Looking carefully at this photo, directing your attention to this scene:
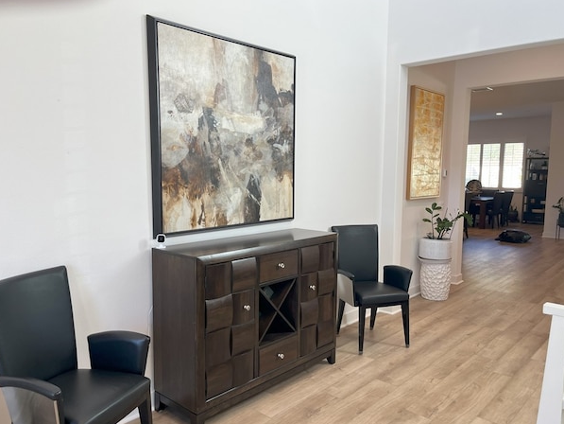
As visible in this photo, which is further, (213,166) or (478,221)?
(478,221)

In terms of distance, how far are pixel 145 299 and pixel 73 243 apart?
54cm

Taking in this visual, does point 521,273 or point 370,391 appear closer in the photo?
point 370,391

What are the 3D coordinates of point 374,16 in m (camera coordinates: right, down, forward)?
(0.86, -1.81, 4.02)

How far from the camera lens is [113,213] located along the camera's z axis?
2.36 meters

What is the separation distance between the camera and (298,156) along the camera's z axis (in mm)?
3432

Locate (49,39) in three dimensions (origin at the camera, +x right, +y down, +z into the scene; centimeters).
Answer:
(-111, -83, 208)

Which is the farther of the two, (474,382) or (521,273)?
(521,273)

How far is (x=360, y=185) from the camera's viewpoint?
4.07m

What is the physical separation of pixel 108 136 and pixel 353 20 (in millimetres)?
2524

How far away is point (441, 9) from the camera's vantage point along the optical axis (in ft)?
12.4

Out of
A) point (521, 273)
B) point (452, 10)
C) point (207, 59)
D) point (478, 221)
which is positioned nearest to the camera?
point (207, 59)

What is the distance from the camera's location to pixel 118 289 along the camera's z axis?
2407 mm

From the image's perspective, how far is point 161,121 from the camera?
97.8 inches

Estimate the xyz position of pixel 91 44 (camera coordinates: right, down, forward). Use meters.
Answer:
(-0.98, -0.86, 2.22)

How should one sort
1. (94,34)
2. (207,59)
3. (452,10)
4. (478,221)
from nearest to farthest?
1. (94,34)
2. (207,59)
3. (452,10)
4. (478,221)

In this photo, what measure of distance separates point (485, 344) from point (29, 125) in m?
3.59

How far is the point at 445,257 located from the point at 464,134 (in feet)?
5.46

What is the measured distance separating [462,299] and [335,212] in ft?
6.88

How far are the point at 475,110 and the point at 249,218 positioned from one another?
8.42 metres

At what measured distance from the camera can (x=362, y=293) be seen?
3347 millimetres

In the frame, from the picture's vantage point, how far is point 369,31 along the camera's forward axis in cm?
400

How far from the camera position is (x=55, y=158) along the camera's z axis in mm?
2129
